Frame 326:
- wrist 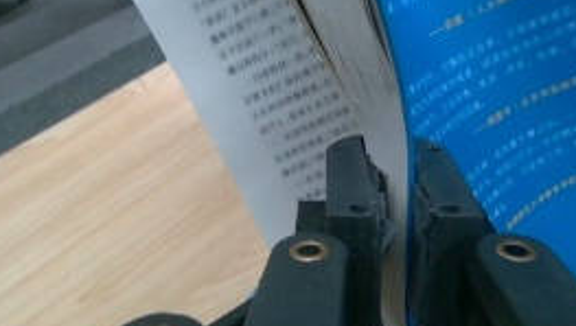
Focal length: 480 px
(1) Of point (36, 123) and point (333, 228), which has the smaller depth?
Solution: point (333, 228)
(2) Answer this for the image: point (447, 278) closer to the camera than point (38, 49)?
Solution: yes
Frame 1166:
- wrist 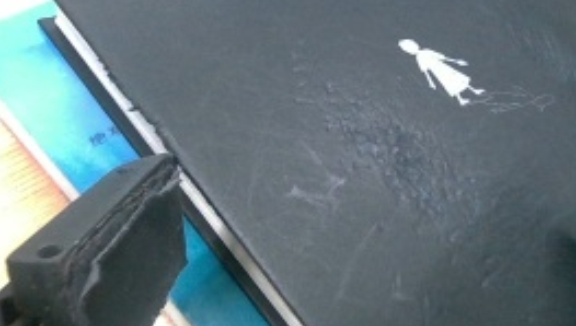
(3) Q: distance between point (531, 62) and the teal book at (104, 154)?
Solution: 0.115 meters
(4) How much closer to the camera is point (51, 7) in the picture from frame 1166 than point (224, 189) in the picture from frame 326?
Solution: 0.234 meters
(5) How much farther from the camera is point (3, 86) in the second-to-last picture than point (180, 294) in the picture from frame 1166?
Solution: 1.383 meters
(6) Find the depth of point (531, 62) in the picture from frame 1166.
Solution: 0.113 meters
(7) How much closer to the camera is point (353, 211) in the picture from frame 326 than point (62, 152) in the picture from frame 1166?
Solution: 0.054 meters
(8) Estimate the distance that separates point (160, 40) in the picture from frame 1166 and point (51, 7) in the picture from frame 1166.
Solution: 0.077 meters
